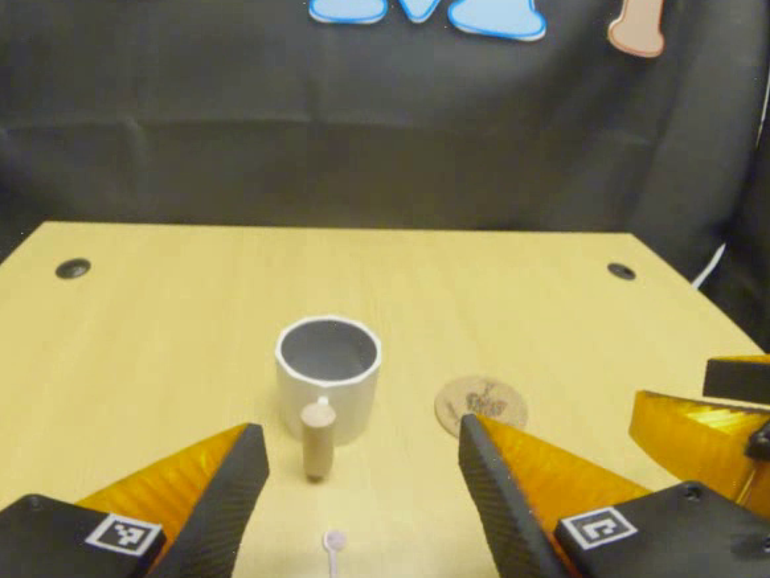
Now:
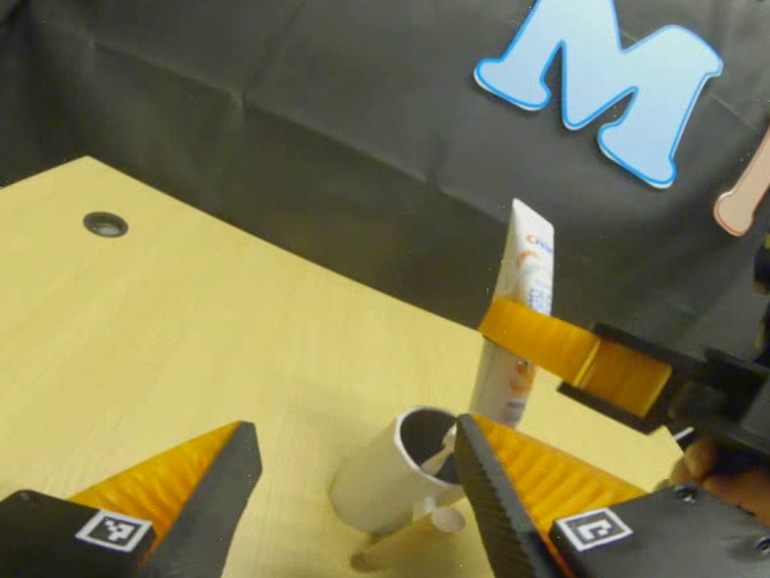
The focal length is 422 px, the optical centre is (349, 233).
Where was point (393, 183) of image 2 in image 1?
[290, 134]
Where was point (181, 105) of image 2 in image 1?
[91, 145]
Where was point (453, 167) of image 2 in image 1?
[334, 98]
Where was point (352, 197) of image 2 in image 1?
[262, 161]
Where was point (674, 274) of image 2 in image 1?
[613, 116]
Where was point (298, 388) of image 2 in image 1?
[251, 329]
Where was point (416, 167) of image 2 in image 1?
[301, 112]
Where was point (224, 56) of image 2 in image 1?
[103, 92]
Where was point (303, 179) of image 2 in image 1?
[214, 162]
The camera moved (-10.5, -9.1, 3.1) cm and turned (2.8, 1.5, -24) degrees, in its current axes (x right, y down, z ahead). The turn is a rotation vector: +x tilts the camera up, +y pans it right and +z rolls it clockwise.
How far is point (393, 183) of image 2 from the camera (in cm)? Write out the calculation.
Same point in image 1: (290, 134)
Lens distortion: too large to triangulate
Depth ≈ 64.6 cm
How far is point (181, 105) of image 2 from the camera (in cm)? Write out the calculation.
Same point in image 1: (91, 145)
Lens distortion: too large to triangulate
Depth ≈ 62.7 cm
